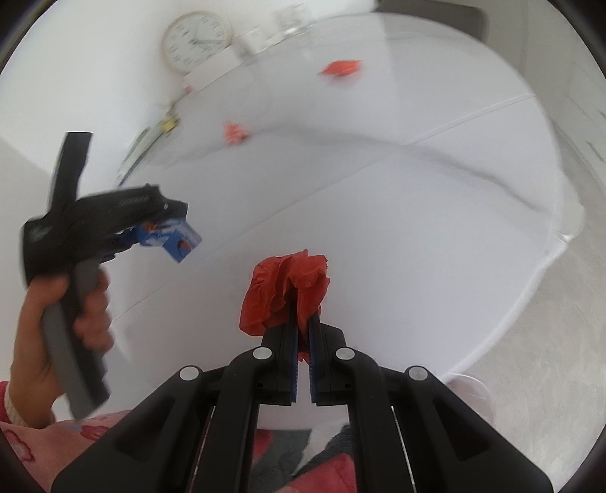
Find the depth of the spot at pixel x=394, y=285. I'd say 0.203 meters.
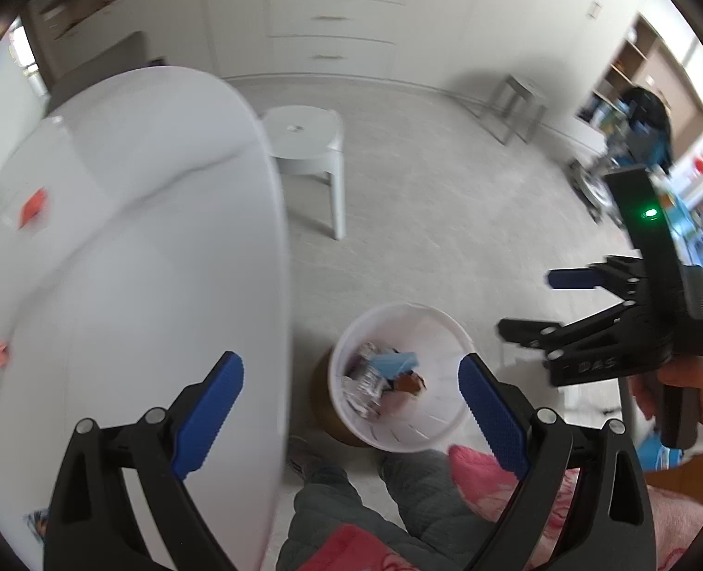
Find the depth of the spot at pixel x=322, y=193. I'd say 1.158 meters.
